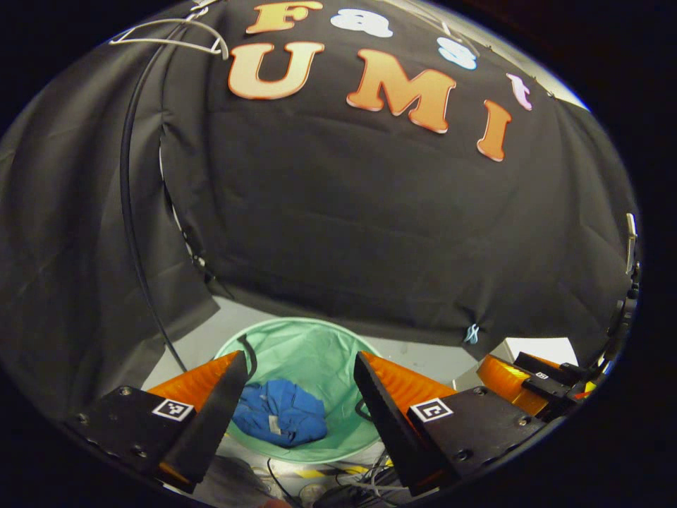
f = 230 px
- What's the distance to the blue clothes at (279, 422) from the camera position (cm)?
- About 44.3 centimeters
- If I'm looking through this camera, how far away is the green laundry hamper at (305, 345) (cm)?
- About 51.4 centimeters
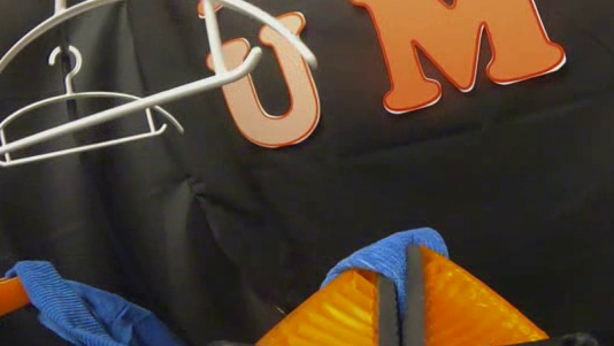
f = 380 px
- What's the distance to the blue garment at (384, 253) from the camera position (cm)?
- About 14.8 centimeters
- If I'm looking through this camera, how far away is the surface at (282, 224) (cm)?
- About 101.5 centimeters
